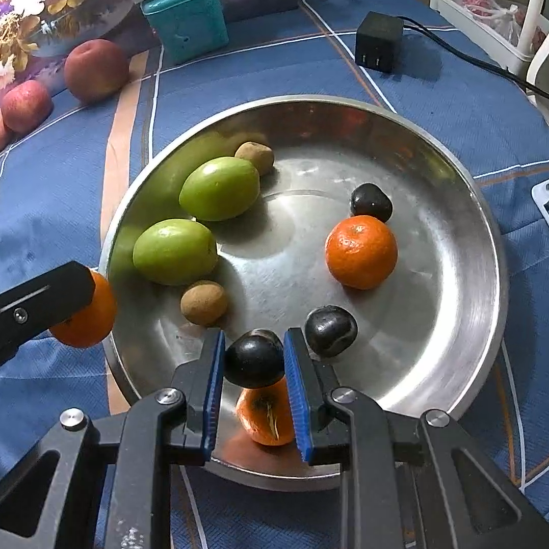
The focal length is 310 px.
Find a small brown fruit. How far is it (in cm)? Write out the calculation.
Pixel: (205, 301)
Endpoints: (187, 319), (220, 286)
Apparent size = √((220 - 187)² + (319 - 286)²) = 47 px
True size ≈ 2.7 cm
Depth = focal length × true size / apparent size = 310 × 2.7 / 47 = 17.8 cm
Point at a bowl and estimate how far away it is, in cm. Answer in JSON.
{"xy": [431, 326], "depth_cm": 15.6}
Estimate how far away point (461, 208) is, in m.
0.157
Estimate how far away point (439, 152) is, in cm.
16.3
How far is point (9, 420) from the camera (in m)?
0.181
